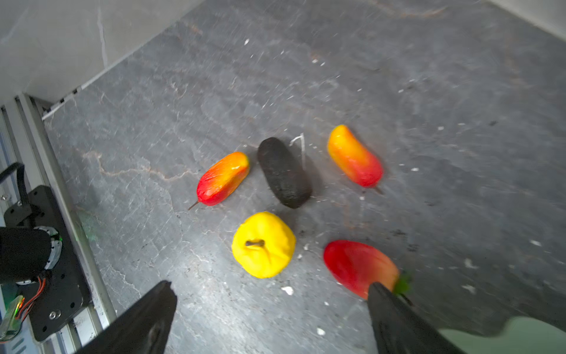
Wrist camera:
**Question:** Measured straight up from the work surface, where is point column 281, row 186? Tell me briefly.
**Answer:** Its height is 3.9 centimeters.

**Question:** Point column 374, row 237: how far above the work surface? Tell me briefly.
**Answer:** It's 0.0 centimeters up.

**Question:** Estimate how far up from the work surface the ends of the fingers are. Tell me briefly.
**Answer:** The tips are 15.5 centimeters up.

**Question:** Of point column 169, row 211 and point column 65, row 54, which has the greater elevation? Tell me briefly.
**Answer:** Point column 65, row 54 is higher.

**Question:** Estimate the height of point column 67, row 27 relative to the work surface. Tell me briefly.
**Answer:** Its height is 5.3 centimeters.

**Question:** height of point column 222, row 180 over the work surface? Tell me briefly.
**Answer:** It's 3.6 centimeters up.

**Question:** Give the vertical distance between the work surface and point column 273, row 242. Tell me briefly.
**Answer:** Its height is 5.3 centimeters.

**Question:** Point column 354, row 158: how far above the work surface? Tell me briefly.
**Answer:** It's 3.5 centimeters up.

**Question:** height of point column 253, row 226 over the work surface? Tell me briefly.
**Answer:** Its height is 5.2 centimeters.

